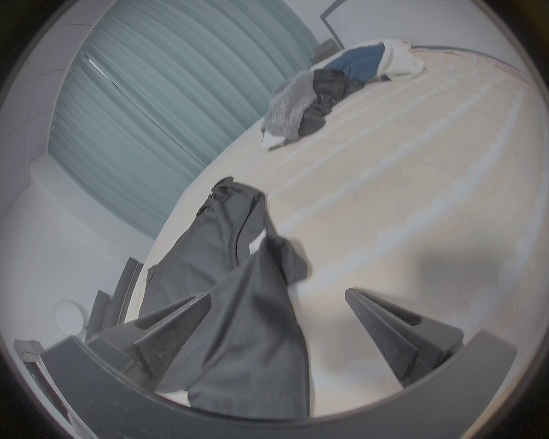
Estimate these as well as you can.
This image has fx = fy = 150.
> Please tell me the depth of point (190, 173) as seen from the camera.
1526 millimeters
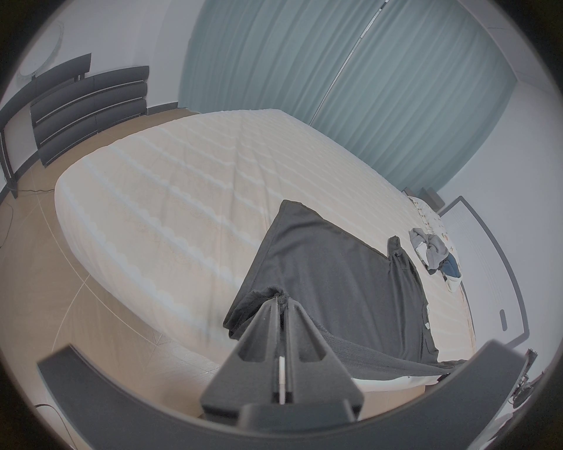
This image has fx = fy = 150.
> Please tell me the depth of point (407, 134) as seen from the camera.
1093 millimeters
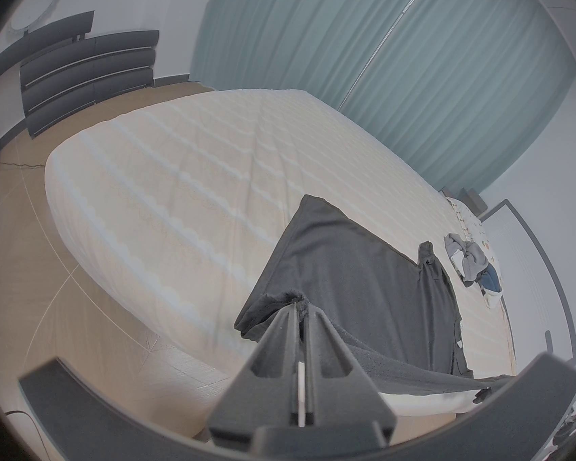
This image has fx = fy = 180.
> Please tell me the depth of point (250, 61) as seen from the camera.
1227 millimeters
